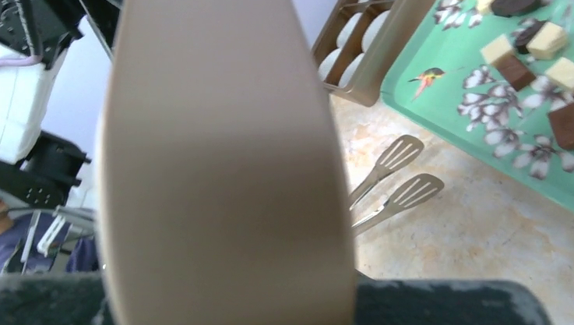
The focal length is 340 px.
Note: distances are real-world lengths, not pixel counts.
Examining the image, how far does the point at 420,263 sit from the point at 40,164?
1.714ft

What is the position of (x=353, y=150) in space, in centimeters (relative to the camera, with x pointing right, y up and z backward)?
(10.6, 1.9, -53.9)

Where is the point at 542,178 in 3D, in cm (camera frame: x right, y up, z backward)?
(22.4, -1.4, -29.6)

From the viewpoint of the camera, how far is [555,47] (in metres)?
0.318

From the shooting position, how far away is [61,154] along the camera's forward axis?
0.503m

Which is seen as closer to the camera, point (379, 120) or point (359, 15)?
point (379, 120)

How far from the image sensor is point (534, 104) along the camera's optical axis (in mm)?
326

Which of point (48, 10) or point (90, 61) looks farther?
point (90, 61)

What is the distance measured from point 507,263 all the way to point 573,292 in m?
0.049

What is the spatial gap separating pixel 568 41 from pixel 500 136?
103mm

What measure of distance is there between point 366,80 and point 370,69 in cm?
1.7

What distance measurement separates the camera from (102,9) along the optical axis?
0.237 metres

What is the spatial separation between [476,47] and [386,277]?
0.296m

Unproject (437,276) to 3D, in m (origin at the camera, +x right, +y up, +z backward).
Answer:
(0.153, -0.116, -0.345)

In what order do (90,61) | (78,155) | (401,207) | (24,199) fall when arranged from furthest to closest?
(90,61)
(78,155)
(24,199)
(401,207)

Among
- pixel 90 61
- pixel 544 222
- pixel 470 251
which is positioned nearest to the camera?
pixel 544 222

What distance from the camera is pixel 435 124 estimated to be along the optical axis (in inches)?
16.48

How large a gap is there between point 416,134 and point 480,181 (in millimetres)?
115

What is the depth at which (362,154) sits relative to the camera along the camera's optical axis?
1.702 ft

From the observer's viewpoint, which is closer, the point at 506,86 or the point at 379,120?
the point at 506,86

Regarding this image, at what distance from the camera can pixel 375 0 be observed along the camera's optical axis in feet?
1.901

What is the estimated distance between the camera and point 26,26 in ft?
1.015

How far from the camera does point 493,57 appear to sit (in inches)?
14.31
